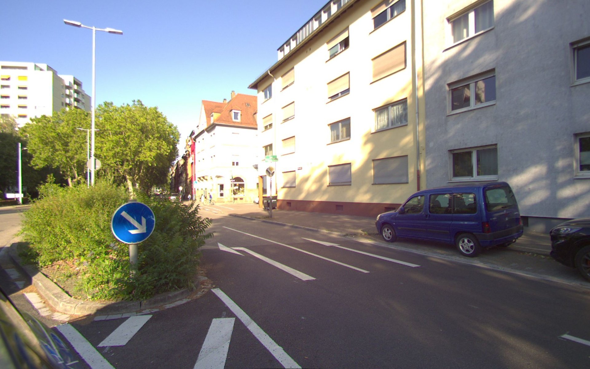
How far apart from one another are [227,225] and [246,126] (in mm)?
33659

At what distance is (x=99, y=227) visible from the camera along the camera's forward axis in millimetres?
5446

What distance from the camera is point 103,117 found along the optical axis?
139ft

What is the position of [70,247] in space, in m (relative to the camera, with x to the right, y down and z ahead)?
(-4.29, 1.22, 5.98)

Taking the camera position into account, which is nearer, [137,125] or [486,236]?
[486,236]

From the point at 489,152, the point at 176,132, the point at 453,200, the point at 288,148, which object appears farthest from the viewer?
the point at 176,132

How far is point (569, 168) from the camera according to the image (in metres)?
9.43

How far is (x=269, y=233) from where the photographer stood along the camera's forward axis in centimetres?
1254

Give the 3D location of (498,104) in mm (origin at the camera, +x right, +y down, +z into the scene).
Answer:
(7586, -2807, 11171)

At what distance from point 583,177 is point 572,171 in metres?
0.32

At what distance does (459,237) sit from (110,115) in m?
42.3

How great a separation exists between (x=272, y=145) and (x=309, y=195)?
766cm

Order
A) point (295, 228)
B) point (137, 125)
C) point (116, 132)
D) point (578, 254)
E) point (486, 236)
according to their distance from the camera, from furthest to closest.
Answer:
point (137, 125), point (116, 132), point (295, 228), point (486, 236), point (578, 254)

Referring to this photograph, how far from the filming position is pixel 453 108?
42.9 ft

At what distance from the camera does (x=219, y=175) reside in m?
45.6

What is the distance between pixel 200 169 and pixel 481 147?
46414 mm

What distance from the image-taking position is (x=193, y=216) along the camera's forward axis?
603cm

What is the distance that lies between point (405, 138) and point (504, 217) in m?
8.11

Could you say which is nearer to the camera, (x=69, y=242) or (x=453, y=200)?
(x=69, y=242)

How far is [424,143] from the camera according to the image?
46.0 ft

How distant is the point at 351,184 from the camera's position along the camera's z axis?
1861 centimetres

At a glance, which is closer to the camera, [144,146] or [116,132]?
[116,132]

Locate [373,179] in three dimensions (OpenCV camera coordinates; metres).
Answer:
(4.62, -0.21, 16.98)
